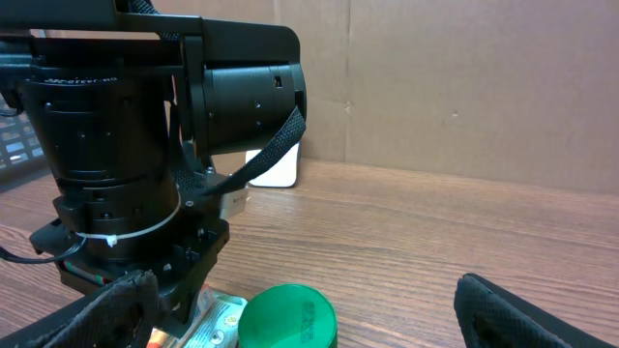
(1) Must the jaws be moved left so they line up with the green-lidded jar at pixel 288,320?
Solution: yes
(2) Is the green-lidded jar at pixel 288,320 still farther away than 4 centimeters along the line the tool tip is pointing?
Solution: yes
